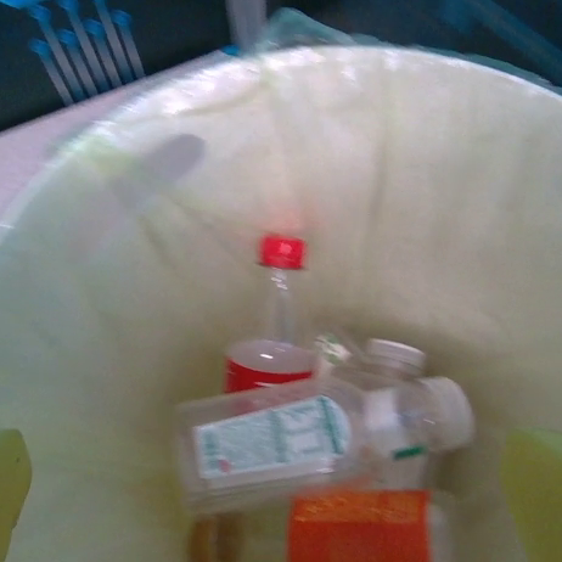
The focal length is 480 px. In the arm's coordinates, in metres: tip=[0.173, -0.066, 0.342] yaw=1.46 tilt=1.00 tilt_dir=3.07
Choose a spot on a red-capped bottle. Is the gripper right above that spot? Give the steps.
Red-capped bottle: at (276, 305)
Where the gripper would land: (288, 518)
Offset right in the image ≈ -0.003 m
Offset up in the image ≈ 0.124 m
Image right, in the arm's axes = (cos(yaw), sin(yaw)) = (cos(1.46), sin(1.46)) = (0.111, 0.994)
Image up, in the arm's axes = (-sin(yaw), cos(yaw)) = (-0.994, 0.111)
Move = offset right × image right + offset up × image up = -0.003 × (0.111, 0.994) + 0.124 × (-0.994, 0.111) = (-0.124, 0.011) m
Target = tip + move = (0.173, -0.066) + (-0.124, 0.011) = (0.049, -0.055) m
Length of the move = √((-0.124)² + 0.011²) = 0.124 m
Lined up (within 0.02 m)? 0.124 ≥ 0.02, so no
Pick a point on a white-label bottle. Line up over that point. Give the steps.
White-label bottle: at (288, 442)
Where the gripper would land: (288, 518)
Offset right in the image ≈ 0.002 m
Offset up in the image ≈ 0.032 m
Image right, in the arm's axes = (cos(yaw), sin(yaw)) = (cos(1.46), sin(1.46)) = (0.111, 0.994)
Image up, in the arm's axes = (-sin(yaw), cos(yaw)) = (-0.994, 0.111)
Move = offset right × image right + offset up × image up = 0.002 × (0.111, 0.994) + 0.032 × (-0.994, 0.111) = (-0.032, 0.006) m
Target = tip + move = (0.173, -0.066) + (-0.032, 0.006) = (0.141, -0.060) m
Length of the move = √((-0.032)² + 0.006²) = 0.033 m
Lined up before moving (within 0.02 m)? 0.033 ≥ 0.02, so no
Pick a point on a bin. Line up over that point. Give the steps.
Bin: at (107, 281)
Where the gripper would land: (288, 518)
Offset right in the image ≈ -0.084 m
Offset up in the image ≈ 0.102 m
Image right, in the arm's axes = (cos(yaw), sin(yaw)) = (cos(1.46), sin(1.46)) = (0.111, 0.994)
Image up, in the arm's axes = (-sin(yaw), cos(yaw)) = (-0.994, 0.111)
Move = offset right × image right + offset up × image up = -0.084 × (0.111, 0.994) + 0.102 × (-0.994, 0.111) = (-0.111, -0.072) m
Target = tip + move = (0.173, -0.066) + (-0.111, -0.072) = (0.062, -0.138) m
Length of the move = √((-0.111)² + (-0.072)²) = 0.132 m
Lined up before moving (within 0.02 m)? 0.132 ≥ 0.02, so no
